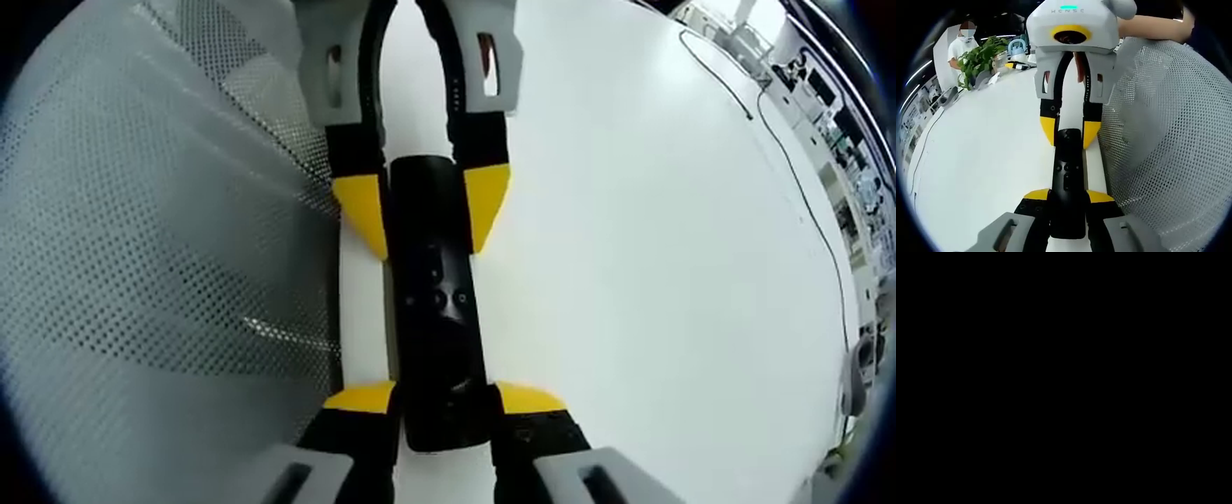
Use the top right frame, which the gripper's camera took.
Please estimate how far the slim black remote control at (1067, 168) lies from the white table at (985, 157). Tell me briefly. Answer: Estimated: 5.8 in.
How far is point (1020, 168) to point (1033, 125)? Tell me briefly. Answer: 3.5 in
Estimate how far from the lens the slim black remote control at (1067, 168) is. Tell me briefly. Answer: 4.9 in or so.
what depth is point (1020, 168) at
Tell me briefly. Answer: Maybe 5.6 in.
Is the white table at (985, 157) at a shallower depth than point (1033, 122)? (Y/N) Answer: Y.
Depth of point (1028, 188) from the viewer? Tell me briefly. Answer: Depth: 4.9 in.
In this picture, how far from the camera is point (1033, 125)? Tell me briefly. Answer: Roughly 8.0 in from the viewpoint.
